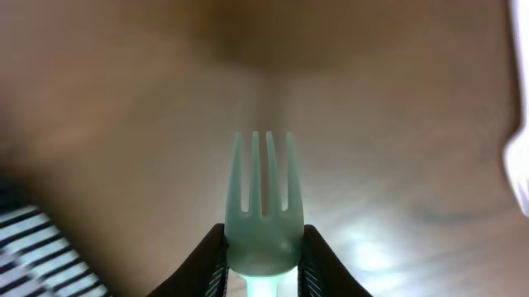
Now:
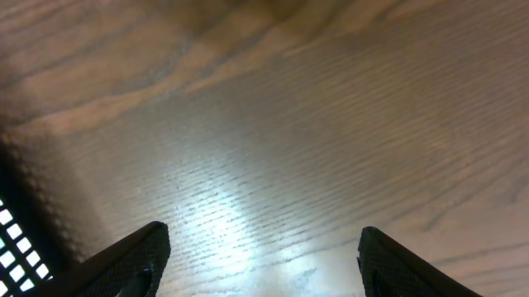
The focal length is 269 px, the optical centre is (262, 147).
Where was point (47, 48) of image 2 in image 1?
[20, 76]
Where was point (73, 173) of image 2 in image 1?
[77, 190]
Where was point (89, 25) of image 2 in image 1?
[46, 42]
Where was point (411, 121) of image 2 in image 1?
[409, 29]
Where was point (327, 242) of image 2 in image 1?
[354, 204]
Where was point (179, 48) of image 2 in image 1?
[129, 34]
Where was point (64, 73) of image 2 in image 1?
[40, 94]
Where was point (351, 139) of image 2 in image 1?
[341, 74]
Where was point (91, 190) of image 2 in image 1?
[96, 203]
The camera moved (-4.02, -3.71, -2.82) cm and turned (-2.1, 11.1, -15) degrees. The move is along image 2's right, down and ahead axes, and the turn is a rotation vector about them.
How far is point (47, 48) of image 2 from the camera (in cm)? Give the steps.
Match in image 1: (20, 76)
Lens distortion: small
With the camera's turn undone = (20, 76) rotated by (2.1, -11.1, 15) degrees = (-63, -35)
Shift in x = -63 - 47 = -110 px
Pixels from centre = -63 - 262 = -325 px
Depth = (focal length * move right - pixels from centre * move ahead) / shift = (269 * (-4.02) - (-325) * (-2.82)) / (-110) = (-1081.38 - 916.5) / (-110) = -1997.88 / (-110) = 18.2 cm
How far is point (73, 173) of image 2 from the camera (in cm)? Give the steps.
Match in image 1: (77, 190)
Lens distortion: small
With the camera's turn undone = (77, 190) rotated by (2.1, -11.1, 15) degrees = (-17, 121)
Shift in x = -17 - 73 = -90 px
Pixels from centre = -17 - 262 = -279 px
Depth = (focal length * move right - pixels from centre * move ahead) / shift = (269 * (-4.02) - (-279) * (-2.82)) / (-90) = (-1081.38 - 786.78) / (-90) = -1868.16 / (-90) = 20.8 cm
